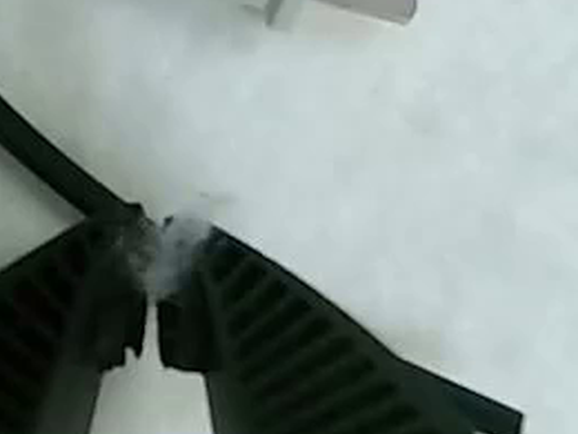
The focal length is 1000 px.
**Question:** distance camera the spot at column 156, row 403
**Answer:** 0.138 meters

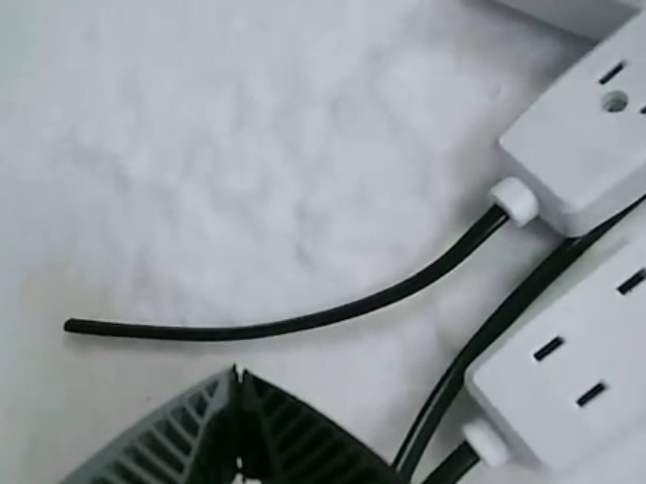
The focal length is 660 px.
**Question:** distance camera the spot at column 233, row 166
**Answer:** 0.198 meters

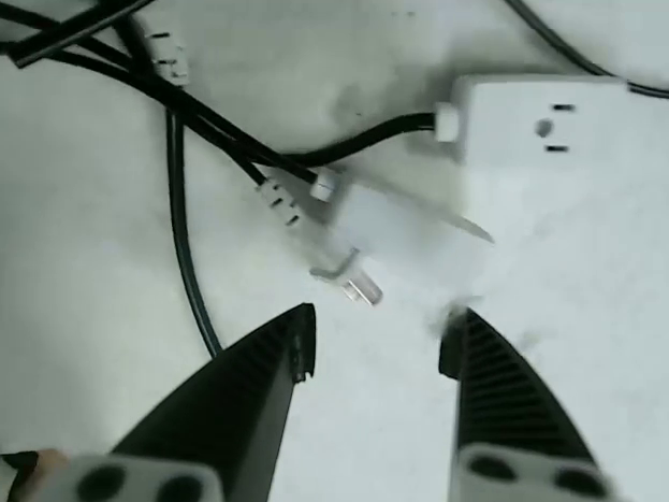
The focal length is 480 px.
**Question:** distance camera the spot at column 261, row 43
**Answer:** 0.149 meters

